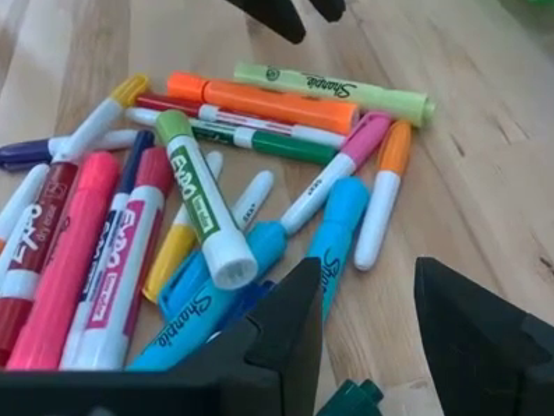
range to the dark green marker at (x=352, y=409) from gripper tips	7.3 cm
